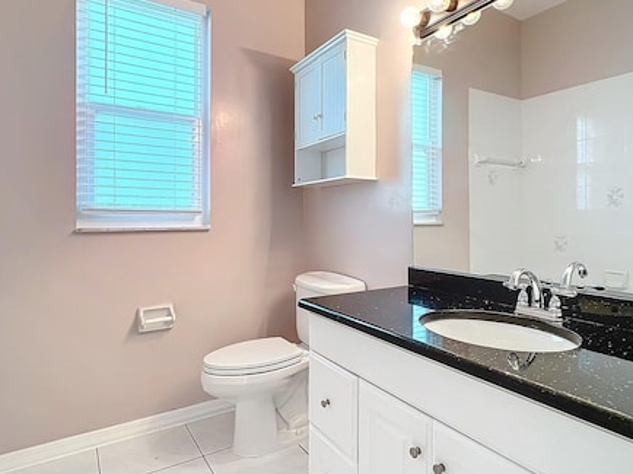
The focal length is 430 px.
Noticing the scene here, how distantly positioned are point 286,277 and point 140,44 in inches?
59.3

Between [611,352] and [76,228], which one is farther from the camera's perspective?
[76,228]

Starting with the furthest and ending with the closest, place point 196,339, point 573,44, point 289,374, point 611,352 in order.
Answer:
point 196,339 → point 289,374 → point 573,44 → point 611,352

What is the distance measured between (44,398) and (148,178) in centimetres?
111

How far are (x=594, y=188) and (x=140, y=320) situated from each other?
2.04 m

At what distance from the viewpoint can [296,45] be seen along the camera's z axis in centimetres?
260

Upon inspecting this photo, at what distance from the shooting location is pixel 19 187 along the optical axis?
1.95 meters

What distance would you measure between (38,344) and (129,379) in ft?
1.44

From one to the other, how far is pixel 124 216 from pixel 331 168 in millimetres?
1104

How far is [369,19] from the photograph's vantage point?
6.77 feet

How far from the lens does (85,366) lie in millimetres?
2144

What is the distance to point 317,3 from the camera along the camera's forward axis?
2.48m

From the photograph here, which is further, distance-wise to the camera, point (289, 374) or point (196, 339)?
point (196, 339)

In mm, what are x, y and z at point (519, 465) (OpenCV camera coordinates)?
(384, 426, 806)

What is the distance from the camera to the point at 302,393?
7.30 ft

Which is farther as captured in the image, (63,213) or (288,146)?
(288,146)

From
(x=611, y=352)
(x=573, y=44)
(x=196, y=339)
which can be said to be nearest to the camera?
(x=611, y=352)

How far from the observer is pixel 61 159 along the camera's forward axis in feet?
6.65

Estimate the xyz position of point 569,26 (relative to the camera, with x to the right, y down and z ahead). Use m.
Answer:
(0.78, -0.65, 1.23)

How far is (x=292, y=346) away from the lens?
85.3 inches

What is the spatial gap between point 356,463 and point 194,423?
4.54 feet

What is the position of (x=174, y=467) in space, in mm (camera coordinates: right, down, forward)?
(-612, 999, 1986)

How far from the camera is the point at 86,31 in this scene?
2077 millimetres
